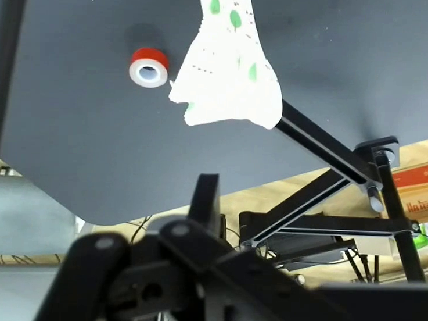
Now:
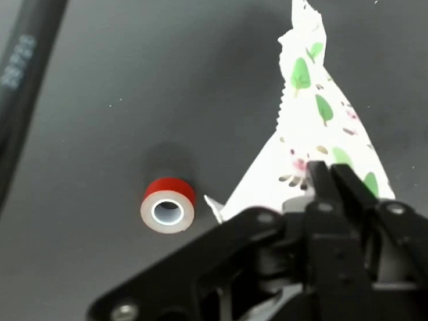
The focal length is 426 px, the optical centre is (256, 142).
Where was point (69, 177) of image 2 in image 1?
[75, 52]
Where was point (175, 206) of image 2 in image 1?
[153, 69]
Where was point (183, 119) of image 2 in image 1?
[148, 5]
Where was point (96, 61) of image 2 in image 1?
out of view
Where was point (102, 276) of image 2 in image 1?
[114, 118]
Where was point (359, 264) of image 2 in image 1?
on the gripper
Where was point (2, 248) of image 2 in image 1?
[41, 103]
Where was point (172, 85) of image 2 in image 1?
out of view
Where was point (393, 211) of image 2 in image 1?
on the gripper
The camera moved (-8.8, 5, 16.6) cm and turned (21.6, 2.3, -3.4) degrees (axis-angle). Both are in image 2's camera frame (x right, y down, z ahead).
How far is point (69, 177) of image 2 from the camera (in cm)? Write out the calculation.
Same point in image 1: (75, 52)
Lens distortion: small
Without the rotation = (75, 52) rotated by (-21.6, -2.3, 3.4) degrees = (58, 203)
Parallax in y = 203 - 177 = 26 px
Pixels from centre = 203 - 142 = 61 px
Depth = (focal length * move down - pixels from centre * move ahead) / parallax = (426 * 5 - 61 * 16.6) / 26 = (2130 - 1012.6) / 26 = 1117.4 / 26 = 43.0 cm
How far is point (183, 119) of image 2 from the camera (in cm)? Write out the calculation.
Same point in image 1: (148, 5)
Lens distortion: small
Without the rotation = (148, 5) rotated by (-21.6, -2.3, 3.4) degrees = (139, 163)
Parallax in x = 139 - 183 = -44 px
Pixels from centre = 139 - 256 = -117 px
Depth = (focal length * move right - pixels from centre * move ahead) / parallax = (426 * (-8.8) - (-117) * 16.6) / (-44) = (-3748.8 - (-1942.2)) / (-44) = -1806.6 / (-44) = 41.1 cm
